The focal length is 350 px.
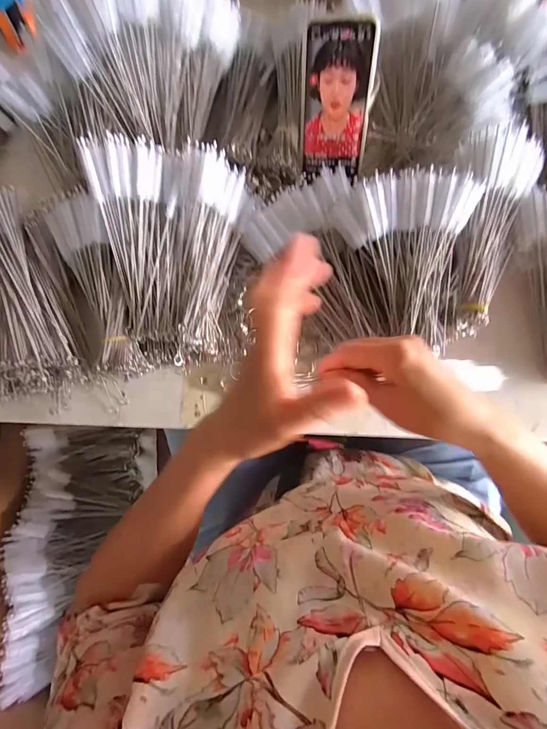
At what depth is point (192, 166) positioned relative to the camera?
0.372m

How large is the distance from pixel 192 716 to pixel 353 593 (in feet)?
0.344

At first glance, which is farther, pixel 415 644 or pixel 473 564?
pixel 473 564

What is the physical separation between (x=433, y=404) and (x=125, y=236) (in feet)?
1.136

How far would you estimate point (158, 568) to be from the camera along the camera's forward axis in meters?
0.291

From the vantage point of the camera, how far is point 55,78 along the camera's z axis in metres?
0.402

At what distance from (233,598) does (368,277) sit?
1.103 ft

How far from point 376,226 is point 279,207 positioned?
4.52 inches

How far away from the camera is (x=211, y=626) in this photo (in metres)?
0.225

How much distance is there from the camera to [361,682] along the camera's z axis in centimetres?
17.0

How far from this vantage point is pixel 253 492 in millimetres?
458

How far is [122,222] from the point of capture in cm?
37.1

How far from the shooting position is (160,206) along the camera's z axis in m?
0.382

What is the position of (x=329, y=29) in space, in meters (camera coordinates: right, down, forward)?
(0.059, -0.349, 0.361)

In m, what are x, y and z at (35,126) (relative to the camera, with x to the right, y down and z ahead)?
(-0.289, -0.289, 0.422)

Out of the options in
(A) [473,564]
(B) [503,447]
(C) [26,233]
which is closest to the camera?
(A) [473,564]

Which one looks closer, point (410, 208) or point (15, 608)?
point (410, 208)

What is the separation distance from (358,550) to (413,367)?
0.128 m

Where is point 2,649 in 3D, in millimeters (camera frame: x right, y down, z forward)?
(-506, 532, 647)

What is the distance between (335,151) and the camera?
0.440 m

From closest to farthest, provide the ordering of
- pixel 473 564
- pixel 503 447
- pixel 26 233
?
pixel 473 564 → pixel 503 447 → pixel 26 233

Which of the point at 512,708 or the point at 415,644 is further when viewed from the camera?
the point at 415,644
